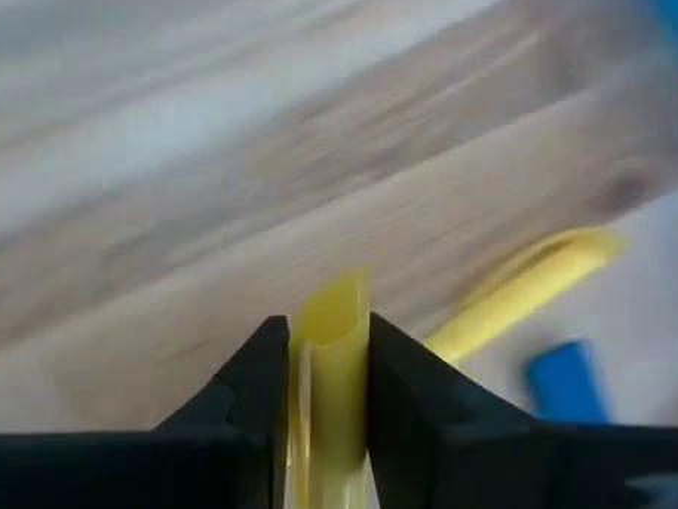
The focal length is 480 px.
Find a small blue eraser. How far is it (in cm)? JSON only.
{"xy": [560, 376], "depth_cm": 15.4}
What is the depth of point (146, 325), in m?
0.138
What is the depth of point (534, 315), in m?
0.155
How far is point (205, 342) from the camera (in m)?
0.140
